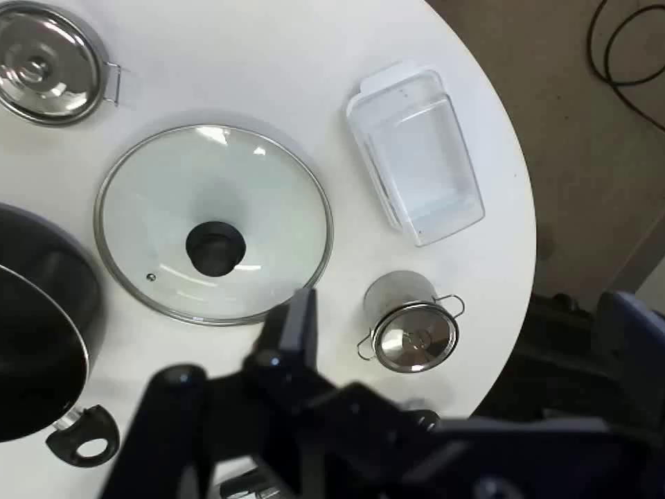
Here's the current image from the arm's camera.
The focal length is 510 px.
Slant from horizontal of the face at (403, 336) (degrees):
5
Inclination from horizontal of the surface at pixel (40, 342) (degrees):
23
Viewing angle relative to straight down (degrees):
30
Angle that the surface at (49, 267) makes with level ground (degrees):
77
